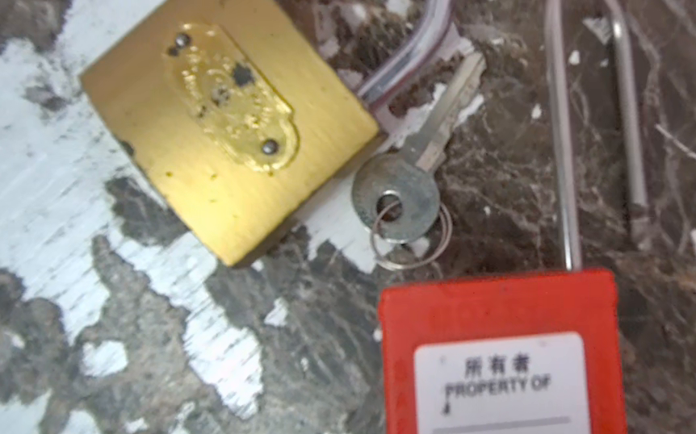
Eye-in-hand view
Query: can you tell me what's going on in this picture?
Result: a gold-coloured padlock and a red padlock with its shackle open are lying on a dark, marbled surface with worn white patches. between them is a silver key on a thin metal ring. the red one has a white label with chinese characters and the words 'property of'.
Query: Between point <185, 256> and point <572, 197>, what's closest to the camera?
Result: point <572, 197>
Query: Checking: how far is the open red padlock seen at <505, 308> from my camera right now? A rough figure will do. Spell it out.
Result: eighty-four millimetres
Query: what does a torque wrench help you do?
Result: it helps you tighten a bolt or nut to a set torque.
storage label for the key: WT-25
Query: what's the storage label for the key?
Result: the key's storage label is WT-25.
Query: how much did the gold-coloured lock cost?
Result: can't tell from the photo
Query: How far is the brass padlock seen at <228, 109> from where the picture was taken? A rough figure will do. Spell it out.
Result: one hundred thirteen millimetres
Query: Depth reading at point <104, 206>? A rough figure will do. Spell it out.
Result: one hundred thirty-nine millimetres
